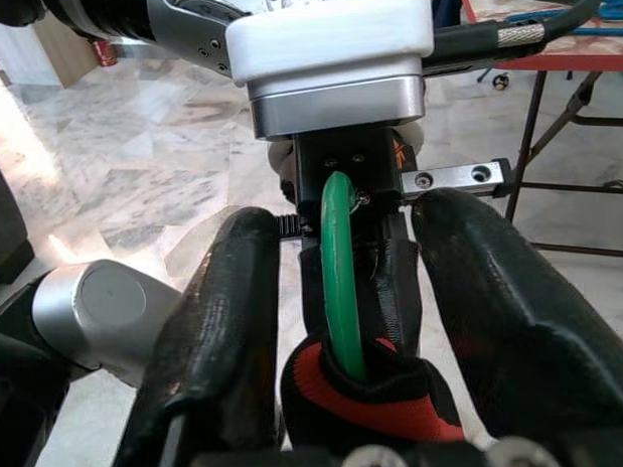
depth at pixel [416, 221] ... 9.2 centimetres
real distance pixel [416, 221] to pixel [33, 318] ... 33.2 centimetres
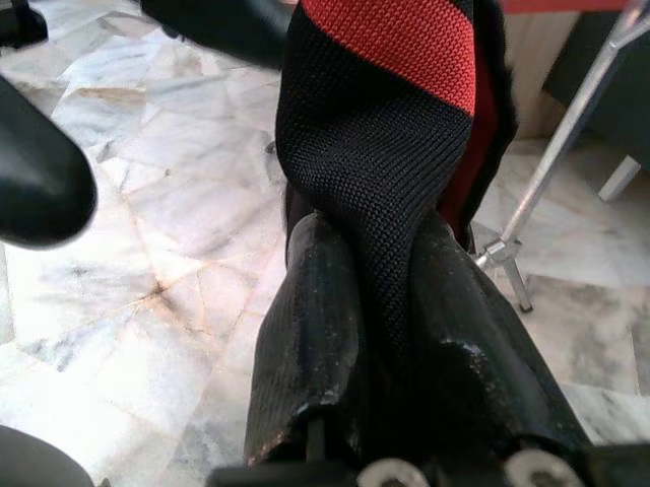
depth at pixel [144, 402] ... 83.8 centimetres
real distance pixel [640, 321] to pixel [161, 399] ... 119.0 centimetres
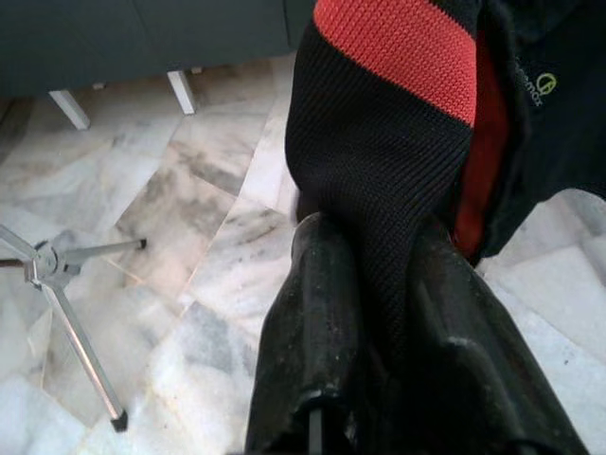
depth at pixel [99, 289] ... 98.2 centimetres
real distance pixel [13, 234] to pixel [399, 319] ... 74.6 centimetres
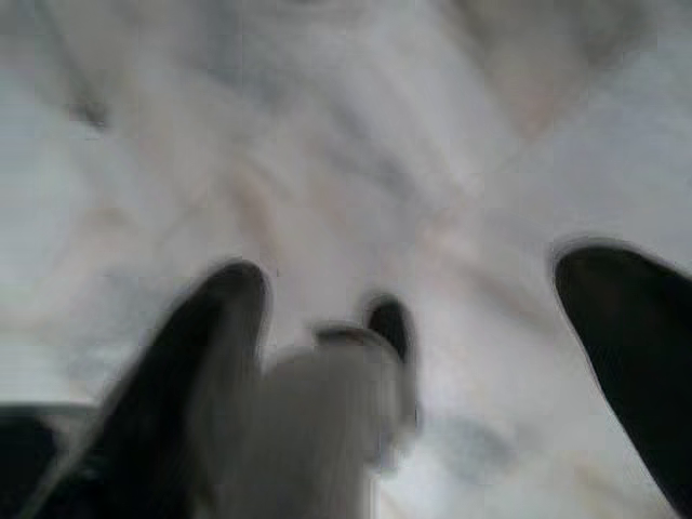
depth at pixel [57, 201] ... 81.2 centimetres
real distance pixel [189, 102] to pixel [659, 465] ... 82.6 centimetres
